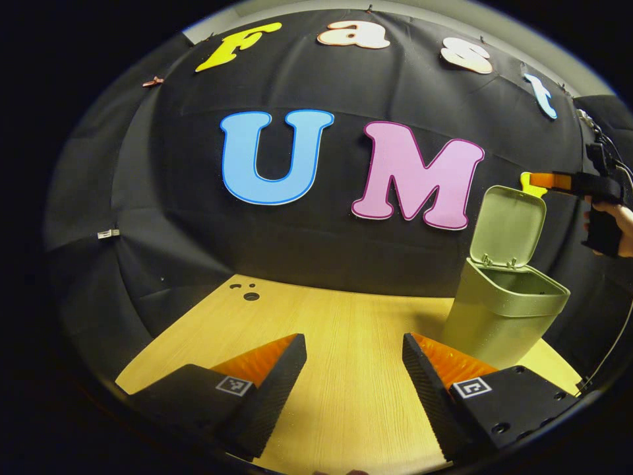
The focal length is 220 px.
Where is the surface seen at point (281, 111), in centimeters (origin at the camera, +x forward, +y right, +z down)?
(48.2, -11.2, -38.8)

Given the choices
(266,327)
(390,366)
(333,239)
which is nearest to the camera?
(390,366)

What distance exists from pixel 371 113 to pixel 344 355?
0.675m

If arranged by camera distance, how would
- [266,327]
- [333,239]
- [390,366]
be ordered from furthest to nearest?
[333,239], [266,327], [390,366]

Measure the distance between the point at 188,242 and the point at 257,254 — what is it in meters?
0.277

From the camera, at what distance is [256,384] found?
0.076 meters

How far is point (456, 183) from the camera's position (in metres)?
0.459

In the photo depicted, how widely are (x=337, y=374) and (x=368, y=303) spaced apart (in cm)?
32.5

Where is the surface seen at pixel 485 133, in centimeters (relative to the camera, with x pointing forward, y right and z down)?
(38.5, 45.6, -34.9)

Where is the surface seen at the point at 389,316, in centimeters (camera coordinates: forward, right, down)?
(56.6, 21.1, 27.0)

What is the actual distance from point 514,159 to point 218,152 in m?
0.899

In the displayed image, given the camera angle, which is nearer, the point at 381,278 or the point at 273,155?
the point at 273,155

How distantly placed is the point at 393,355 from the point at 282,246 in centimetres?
46.7

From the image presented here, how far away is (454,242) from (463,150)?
12.27 inches

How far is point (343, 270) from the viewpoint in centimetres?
64.7

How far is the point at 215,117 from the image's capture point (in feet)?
1.676

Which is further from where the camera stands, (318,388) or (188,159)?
(188,159)

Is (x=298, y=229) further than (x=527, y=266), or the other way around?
(x=298, y=229)

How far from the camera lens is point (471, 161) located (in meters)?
0.426

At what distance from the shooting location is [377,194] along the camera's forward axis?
0.525 metres

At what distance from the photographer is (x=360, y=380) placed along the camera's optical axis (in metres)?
0.332

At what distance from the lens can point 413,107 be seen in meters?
0.417

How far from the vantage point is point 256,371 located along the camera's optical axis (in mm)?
89
